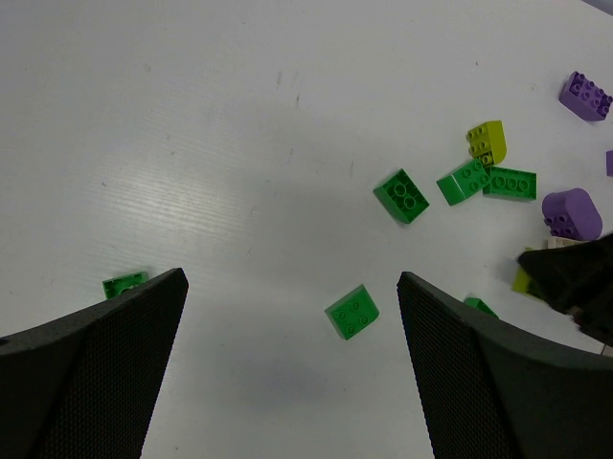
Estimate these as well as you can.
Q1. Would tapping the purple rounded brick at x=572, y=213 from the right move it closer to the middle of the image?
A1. yes

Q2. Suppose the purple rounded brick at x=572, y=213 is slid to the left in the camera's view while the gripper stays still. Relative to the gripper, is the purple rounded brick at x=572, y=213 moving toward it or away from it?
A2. toward it

